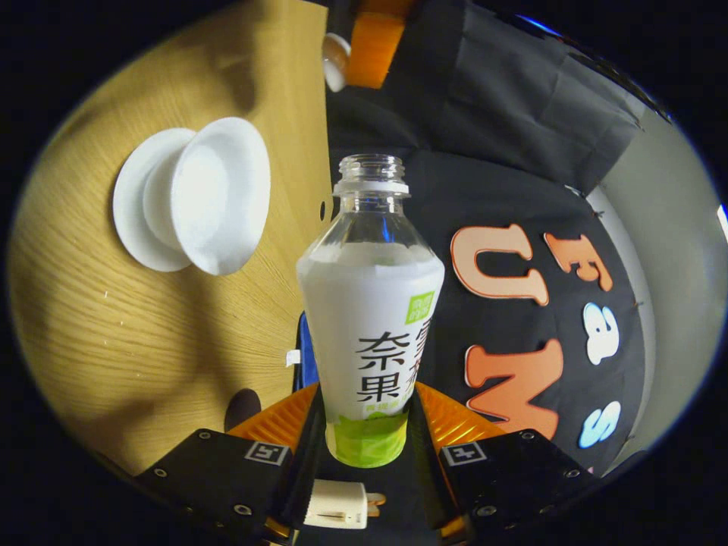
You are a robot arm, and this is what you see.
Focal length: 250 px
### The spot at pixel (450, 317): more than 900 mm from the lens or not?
No.

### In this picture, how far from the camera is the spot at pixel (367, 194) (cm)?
Roughly 8.8 cm.

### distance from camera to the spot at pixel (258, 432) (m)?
Roughly 0.077 m.

